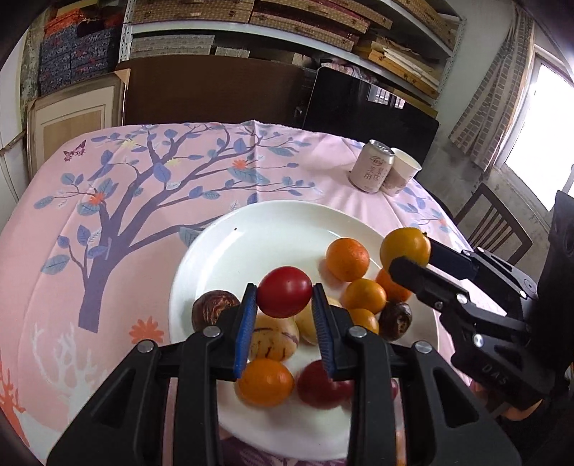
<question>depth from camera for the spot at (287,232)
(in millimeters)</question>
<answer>245</answer>
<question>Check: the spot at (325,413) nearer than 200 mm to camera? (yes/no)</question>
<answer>yes</answer>
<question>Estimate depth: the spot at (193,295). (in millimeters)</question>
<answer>156</answer>
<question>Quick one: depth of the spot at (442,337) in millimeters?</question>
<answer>208</answer>
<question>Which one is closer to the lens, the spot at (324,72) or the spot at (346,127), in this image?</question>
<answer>spot at (324,72)</answer>
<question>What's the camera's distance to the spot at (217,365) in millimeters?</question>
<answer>64</answer>
